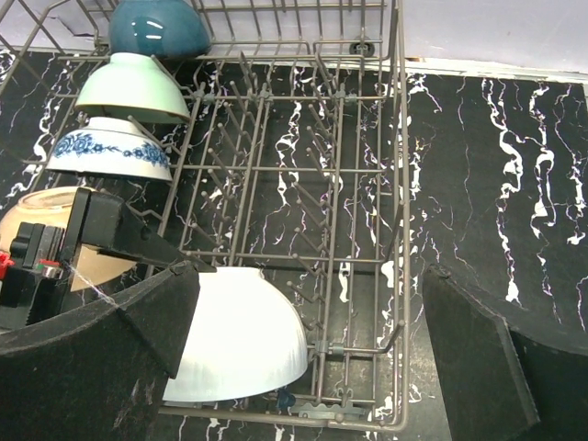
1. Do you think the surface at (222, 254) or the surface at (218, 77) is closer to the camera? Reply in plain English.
The surface at (222, 254), it seems.
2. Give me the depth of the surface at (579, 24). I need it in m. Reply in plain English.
It's about 0.452 metres away.
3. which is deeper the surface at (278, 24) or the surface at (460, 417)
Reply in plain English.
It's the surface at (278, 24).
